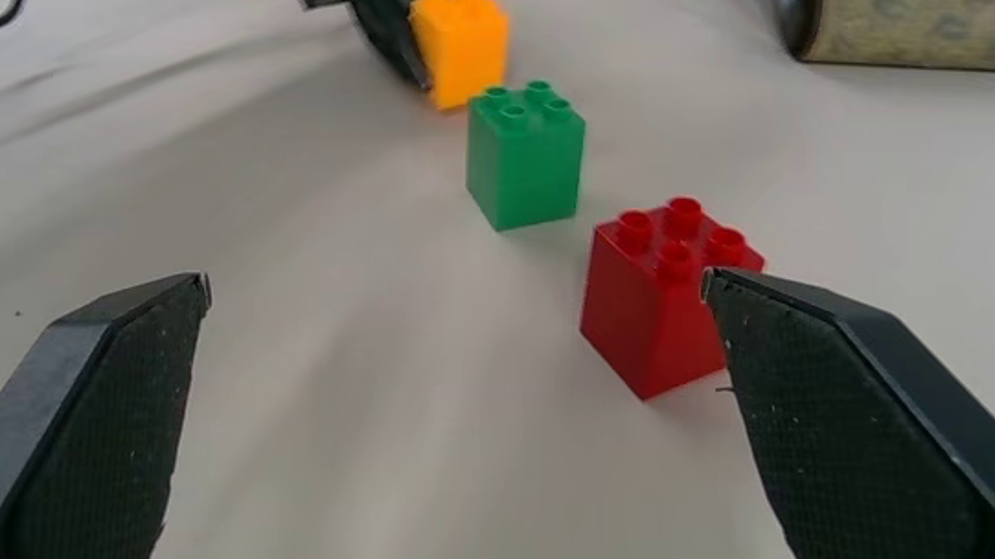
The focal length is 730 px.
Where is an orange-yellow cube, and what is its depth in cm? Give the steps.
Pixel: (462, 26)
Edges: (421, 53), (508, 31)
Size in the image = √((508 − 421)² + (53 − 31)²) = 90 px
True size ≈ 3.9 cm
Depth = focal length × true size ÷ size in the image = 730 × 3.9 ÷ 90 = 31.6 cm
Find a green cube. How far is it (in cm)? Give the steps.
Pixel: (528, 135)
Edges: (526, 89), (526, 225)
Size in the image = 225 − 89 = 136 px
True size ≈ 4.7 cm
Depth = focal length × true size ÷ size in the image = 730 × 4.7 ÷ 136 = 25.2 cm
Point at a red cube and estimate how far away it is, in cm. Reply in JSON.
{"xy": [646, 319], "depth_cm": 17.9}
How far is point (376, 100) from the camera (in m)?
0.34
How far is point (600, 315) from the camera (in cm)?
19.8
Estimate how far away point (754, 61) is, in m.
0.37
